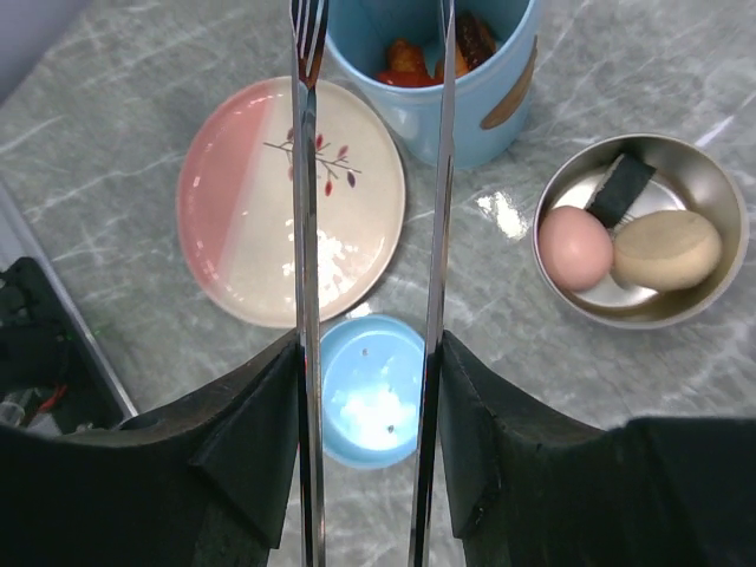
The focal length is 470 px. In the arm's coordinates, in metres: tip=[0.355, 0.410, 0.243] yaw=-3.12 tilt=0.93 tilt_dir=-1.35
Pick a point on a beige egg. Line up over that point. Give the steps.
Beige egg: pixel (667, 251)
Where the gripper would land: (457, 311)
Error right in the image ≈ 0.133 m
Error up in the image ≈ 0.039 m
Image right, in the arm's axes = (cos(yaw), sin(yaw)) = (cos(-3.12), sin(-3.12)) = (-1.000, -0.022)
Image up, in the arm's axes = (-sin(yaw), cos(yaw)) = (0.022, -1.000)
Move = error right × image right + error up × image up = 0.133 × (-1.000, -0.022) + 0.039 × (0.022, -1.000) = (-0.132, -0.042) m
Goal = tip + move = (0.355, 0.410) + (-0.132, -0.042) = (0.223, 0.368) m
Distance to move = √((-0.132)² + (-0.042)²) = 0.139 m
Already lined up (within 0.02 m)? 0.139 ≥ 0.02, so no
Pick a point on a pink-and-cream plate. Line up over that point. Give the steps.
Pink-and-cream plate: pixel (234, 206)
Where the gripper would land: (457, 311)
Error right in the image ≈ -0.192 m
Error up in the image ≈ 0.090 m
Image right, in the arm's axes = (cos(yaw), sin(yaw)) = (cos(-3.12), sin(-3.12)) = (-1.000, -0.022)
Image up, in the arm's axes = (-sin(yaw), cos(yaw)) = (0.022, -1.000)
Move = error right × image right + error up × image up = -0.192 × (-1.000, -0.022) + 0.090 × (0.022, -1.000) = (0.194, -0.086) m
Goal = tip + move = (0.355, 0.410) + (0.194, -0.086) = (0.549, 0.324) m
Distance to move = √(0.194² + (-0.086)²) = 0.212 m
Already lined up (within 0.02 m)? 0.212 ≥ 0.02, so no
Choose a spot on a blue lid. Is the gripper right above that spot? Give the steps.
Blue lid: pixel (371, 354)
Where the gripper would land: (457, 311)
Error right in the image ≈ -0.068 m
Error up in the image ≈ -0.036 m
Image right, in the arm's axes = (cos(yaw), sin(yaw)) = (cos(-3.12), sin(-3.12)) = (-1.000, -0.022)
Image up, in the arm's axes = (-sin(yaw), cos(yaw)) = (0.022, -1.000)
Move = error right × image right + error up × image up = -0.068 × (-1.000, -0.022) + (-0.036) × (0.022, -1.000) = (0.067, 0.037) m
Goal = tip + move = (0.355, 0.410) + (0.067, 0.037) = (0.422, 0.447) m
Distance to move = √(0.067² + 0.037²) = 0.077 m
Lined up (within 0.02 m)? 0.077 ≥ 0.02, so no
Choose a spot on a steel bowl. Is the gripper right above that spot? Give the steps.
Steel bowl: pixel (689, 182)
Where the gripper would land: (457, 311)
Error right in the image ≈ 0.152 m
Error up in the image ≈ 0.084 m
Image right, in the arm's axes = (cos(yaw), sin(yaw)) = (cos(-3.12), sin(-3.12)) = (-1.000, -0.022)
Image up, in the arm's axes = (-sin(yaw), cos(yaw)) = (0.022, -1.000)
Move = error right × image right + error up × image up = 0.152 × (-1.000, -0.022) + 0.084 × (0.022, -1.000) = (-0.150, -0.087) m
Goal = tip + move = (0.355, 0.410) + (-0.150, -0.087) = (0.205, 0.323) m
Distance to move = √((-0.150)² + (-0.087)²) = 0.173 m
Lined up (within 0.02 m)? 0.173 ≥ 0.02, so no
